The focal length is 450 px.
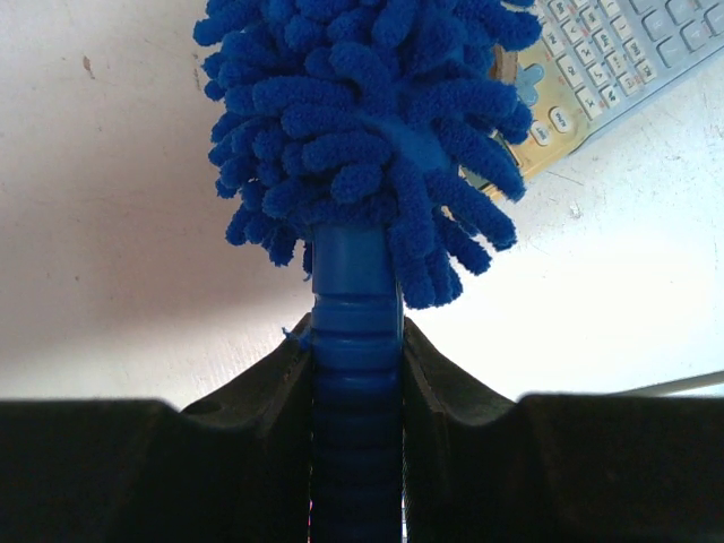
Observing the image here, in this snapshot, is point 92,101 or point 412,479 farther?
point 92,101

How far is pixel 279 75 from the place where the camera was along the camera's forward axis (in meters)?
0.11

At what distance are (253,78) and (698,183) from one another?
0.22 metres

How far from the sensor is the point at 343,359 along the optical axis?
111 millimetres

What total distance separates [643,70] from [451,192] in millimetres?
147

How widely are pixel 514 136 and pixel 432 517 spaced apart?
3.44 inches

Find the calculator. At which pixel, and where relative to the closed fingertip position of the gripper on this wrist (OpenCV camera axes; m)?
(611,68), offset (0.110, -0.106, 0.041)

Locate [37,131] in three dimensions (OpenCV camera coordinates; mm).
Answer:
(-169, -73, 229)

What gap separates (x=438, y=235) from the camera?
11.1cm

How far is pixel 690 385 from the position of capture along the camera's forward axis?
0.23m

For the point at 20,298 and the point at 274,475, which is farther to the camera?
the point at 20,298

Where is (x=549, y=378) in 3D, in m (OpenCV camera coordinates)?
(0.101, 0.058, 0.239)

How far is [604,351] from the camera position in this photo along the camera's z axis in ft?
0.77

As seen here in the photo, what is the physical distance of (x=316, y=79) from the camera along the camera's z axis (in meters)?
0.10

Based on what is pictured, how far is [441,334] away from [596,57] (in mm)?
147

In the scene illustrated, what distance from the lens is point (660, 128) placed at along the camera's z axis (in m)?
0.21

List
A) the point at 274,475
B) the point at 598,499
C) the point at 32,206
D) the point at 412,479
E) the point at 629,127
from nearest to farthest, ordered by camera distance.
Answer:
1. the point at 598,499
2. the point at 274,475
3. the point at 412,479
4. the point at 629,127
5. the point at 32,206

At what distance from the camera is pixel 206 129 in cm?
22.3

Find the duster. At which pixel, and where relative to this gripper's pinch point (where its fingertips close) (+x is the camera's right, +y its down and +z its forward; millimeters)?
(362, 125), offset (2, -52, -47)
